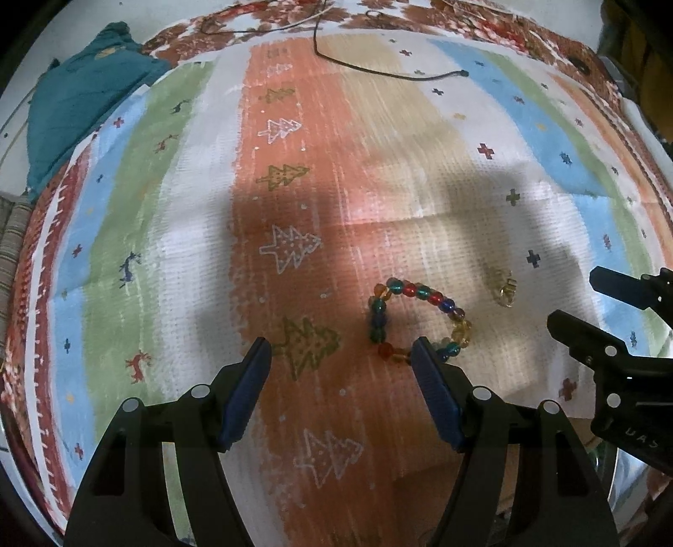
The spot at column 268, row 160 or the spot at column 377, row 466: which one is nearer the camera? That would be the spot at column 377, row 466.
When you look at this photo, can you tell me which of the two, the spot at column 297, row 258 or the spot at column 144, row 179, is positioned farther away from the camera that took it? the spot at column 144, row 179
Can you tell me which is farther away, the spot at column 442, row 103 or the spot at column 328, row 196? Probably the spot at column 442, row 103.
Between the spot at column 144, row 179 and the spot at column 371, row 414, what's the distance (millimeters)? Straight line: 299 mm.
What is the distance between the camera and the spot at column 371, row 414 (millimeters)? Roughly 136 mm from the viewpoint.
